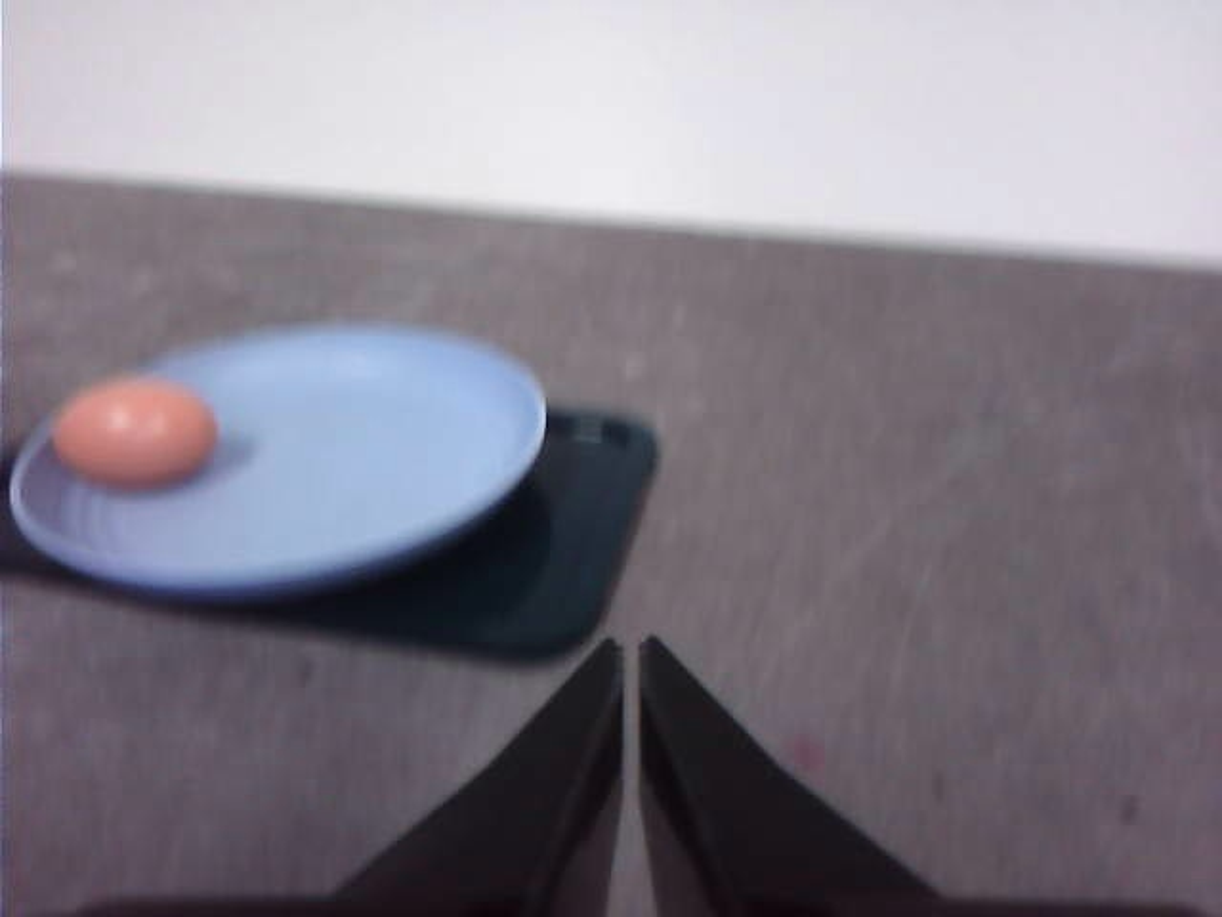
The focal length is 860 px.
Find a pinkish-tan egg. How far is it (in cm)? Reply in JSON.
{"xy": [134, 430], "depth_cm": 33.0}
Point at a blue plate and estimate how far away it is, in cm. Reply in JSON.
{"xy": [371, 438], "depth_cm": 38.6}
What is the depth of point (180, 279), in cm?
56.5
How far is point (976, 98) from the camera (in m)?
0.635
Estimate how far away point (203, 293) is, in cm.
54.7
